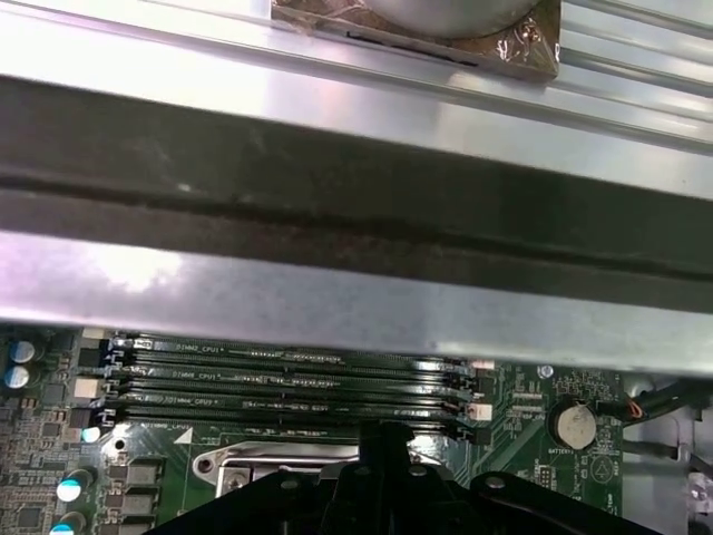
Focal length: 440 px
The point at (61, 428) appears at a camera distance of 163 mm.
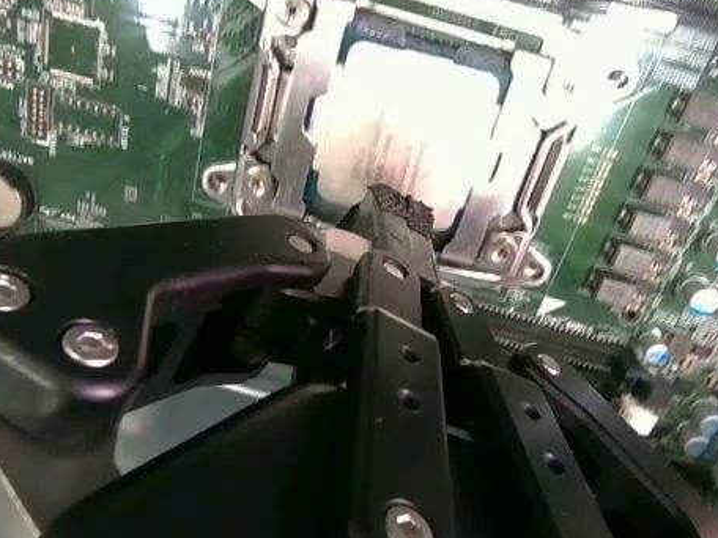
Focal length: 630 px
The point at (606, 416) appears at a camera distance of 112 mm.
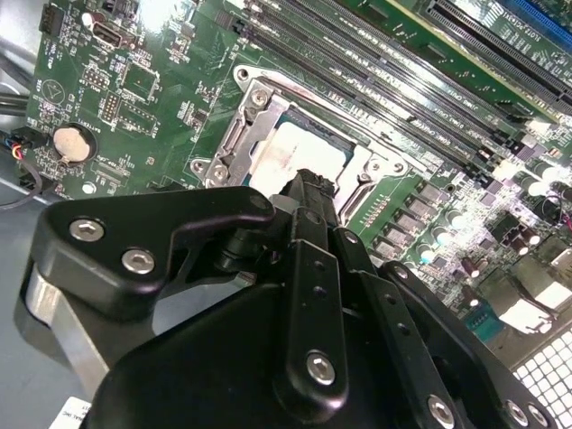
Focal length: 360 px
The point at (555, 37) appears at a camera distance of 157 mm.
